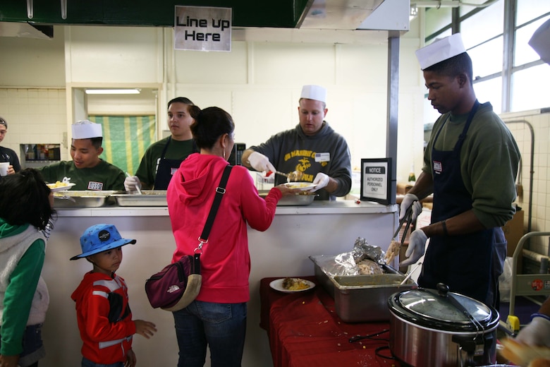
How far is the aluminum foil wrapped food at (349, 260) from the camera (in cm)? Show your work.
Endpoints: (310, 257), (385, 253)
Physical size ≈ 36.1 cm
Apparent size = sqrt((385 - 310)^2 + (257 - 253)^2) = 75 px
Focal length ≈ 390 px
Depth = focal length * physical size / apparent size = 390 * 36.1 / 75 = 187.7 cm
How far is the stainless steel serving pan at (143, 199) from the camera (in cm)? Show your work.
Endpoints: (112, 195), (166, 195)
Physical size ≈ 29.8 cm
Apparent size = 166 - 112 = 54 px
Depth = focal length * physical size / apparent size = 390 * 29.8 / 54 = 215.2 cm
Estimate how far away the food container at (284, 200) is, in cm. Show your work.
Endpoints: (259, 195), (314, 198)
Physical size ≈ 30.9 cm
Apparent size = sqrt((314 - 259)^2 + (198 - 195)^2) = 55 px
Depth = focal length * physical size / apparent size = 390 * 30.9 / 55 = 219.1 cm
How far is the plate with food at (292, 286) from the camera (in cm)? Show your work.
Endpoints: (269, 285), (315, 285)
Physical size ≈ 23.6 cm
Apparent size = 315 - 269 = 46 px
Depth = focal length * physical size / apparent size = 390 * 23.6 / 46 = 200.1 cm
